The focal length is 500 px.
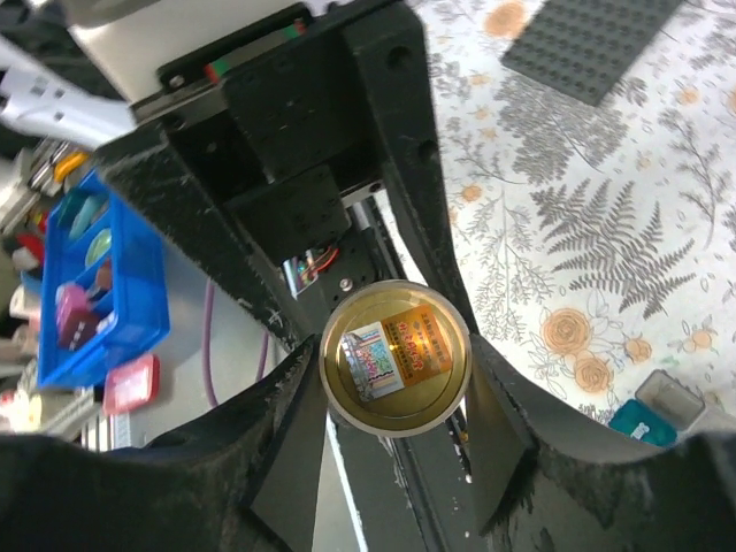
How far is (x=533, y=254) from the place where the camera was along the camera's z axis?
445mm

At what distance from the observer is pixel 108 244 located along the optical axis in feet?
2.675

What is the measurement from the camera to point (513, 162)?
1.595ft

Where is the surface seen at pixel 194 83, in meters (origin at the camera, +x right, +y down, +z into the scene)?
(-0.051, -0.057, 0.151)

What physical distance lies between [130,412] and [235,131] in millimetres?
681

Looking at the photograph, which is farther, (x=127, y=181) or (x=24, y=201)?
(x=24, y=201)

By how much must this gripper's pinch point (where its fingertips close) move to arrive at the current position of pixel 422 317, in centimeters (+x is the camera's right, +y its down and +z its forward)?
(0.6, -0.9, -2.0)

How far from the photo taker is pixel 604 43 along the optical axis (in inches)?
18.04

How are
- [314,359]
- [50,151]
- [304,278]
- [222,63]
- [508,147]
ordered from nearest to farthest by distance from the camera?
1. [314,359]
2. [222,63]
3. [508,147]
4. [304,278]
5. [50,151]

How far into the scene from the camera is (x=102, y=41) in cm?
13.4

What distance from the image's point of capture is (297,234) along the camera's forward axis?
8.32 inches

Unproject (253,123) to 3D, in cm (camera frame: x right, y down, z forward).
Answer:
(-3.5, -4.7, 15.7)

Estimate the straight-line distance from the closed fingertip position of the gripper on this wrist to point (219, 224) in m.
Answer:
0.066

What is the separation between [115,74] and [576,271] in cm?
37.4

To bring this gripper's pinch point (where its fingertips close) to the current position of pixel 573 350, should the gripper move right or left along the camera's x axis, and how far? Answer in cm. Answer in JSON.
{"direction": "right", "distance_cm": 16.1}

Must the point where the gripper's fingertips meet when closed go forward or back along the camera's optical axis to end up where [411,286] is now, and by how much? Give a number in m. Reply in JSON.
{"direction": "back", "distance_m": 0.018}

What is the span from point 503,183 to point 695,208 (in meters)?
0.171

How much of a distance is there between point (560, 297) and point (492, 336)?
0.069m

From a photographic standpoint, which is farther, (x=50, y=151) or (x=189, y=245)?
(x=50, y=151)

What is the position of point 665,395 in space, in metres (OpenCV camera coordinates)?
(0.207, 0.083, 0.332)

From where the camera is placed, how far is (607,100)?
0.446 m

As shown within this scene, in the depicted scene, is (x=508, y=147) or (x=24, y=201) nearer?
(x=508, y=147)

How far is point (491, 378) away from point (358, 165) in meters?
0.120

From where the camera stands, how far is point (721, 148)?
1.235 ft

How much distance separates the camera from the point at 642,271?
38.5 centimetres

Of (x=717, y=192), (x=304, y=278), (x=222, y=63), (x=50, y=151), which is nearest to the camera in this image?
(x=222, y=63)
